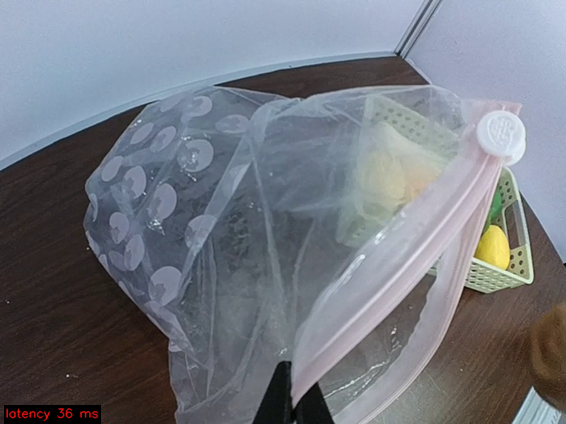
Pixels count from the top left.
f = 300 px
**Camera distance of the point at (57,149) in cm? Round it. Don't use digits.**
thirty-one centimetres

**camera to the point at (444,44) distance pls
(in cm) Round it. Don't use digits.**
fifty-eight centimetres

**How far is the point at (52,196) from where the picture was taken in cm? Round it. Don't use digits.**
twenty-eight centimetres

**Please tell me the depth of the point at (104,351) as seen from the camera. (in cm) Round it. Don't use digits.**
twenty-three centimetres

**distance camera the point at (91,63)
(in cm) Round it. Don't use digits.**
twenty-nine centimetres

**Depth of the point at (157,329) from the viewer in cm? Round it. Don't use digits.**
twenty-six centimetres

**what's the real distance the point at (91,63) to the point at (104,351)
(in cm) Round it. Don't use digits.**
thirty-four centimetres

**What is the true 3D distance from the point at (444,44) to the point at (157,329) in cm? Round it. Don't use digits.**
eighty-one centimetres

